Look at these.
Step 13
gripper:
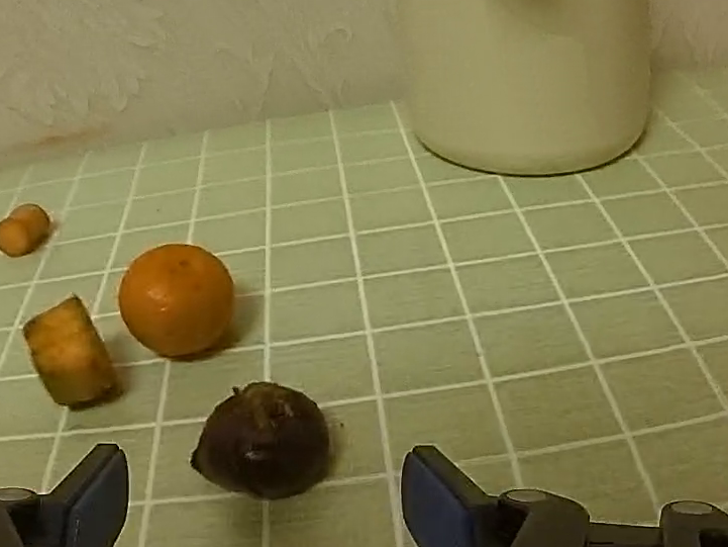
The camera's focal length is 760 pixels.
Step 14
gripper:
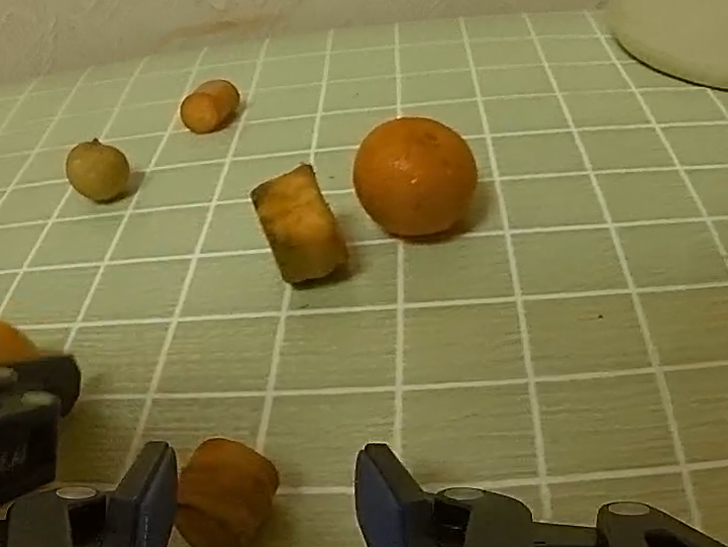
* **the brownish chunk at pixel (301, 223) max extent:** 3.7cm
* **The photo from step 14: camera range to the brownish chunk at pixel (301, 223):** 23.5cm
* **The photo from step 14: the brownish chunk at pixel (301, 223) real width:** 2.3cm
